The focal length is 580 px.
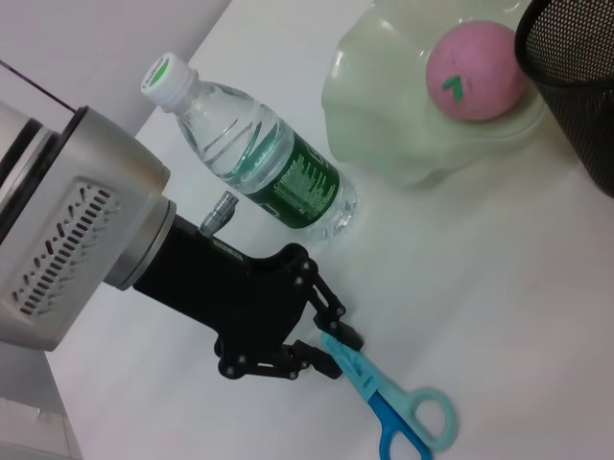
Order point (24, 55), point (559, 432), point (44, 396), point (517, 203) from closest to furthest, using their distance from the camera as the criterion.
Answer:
point (559, 432) < point (517, 203) < point (24, 55) < point (44, 396)

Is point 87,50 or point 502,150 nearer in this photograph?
point 502,150

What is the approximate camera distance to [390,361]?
0.365m

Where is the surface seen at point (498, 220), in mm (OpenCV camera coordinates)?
(115, -7, 363)

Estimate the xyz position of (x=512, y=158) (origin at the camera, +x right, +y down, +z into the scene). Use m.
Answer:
(0.129, -0.047, 0.378)

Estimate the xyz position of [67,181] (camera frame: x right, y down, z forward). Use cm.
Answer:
(-9.9, -2.0, 23.7)

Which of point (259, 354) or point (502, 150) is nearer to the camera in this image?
point (259, 354)

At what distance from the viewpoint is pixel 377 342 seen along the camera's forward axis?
378mm

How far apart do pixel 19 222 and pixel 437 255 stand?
0.247 meters

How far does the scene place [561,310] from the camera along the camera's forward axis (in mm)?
311

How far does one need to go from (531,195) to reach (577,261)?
54 millimetres

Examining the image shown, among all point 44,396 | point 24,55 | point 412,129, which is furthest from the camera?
point 44,396

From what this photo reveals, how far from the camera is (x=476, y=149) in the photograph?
0.379 m

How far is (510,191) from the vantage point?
1.206 feet

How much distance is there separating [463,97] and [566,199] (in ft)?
0.302

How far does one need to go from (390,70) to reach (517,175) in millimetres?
152

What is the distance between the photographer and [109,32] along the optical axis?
0.782 meters

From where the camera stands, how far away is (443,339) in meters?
0.348

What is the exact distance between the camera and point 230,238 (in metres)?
0.544

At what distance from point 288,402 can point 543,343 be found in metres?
0.177

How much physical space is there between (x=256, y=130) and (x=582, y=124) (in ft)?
0.643

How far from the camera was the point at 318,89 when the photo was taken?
1.868 ft
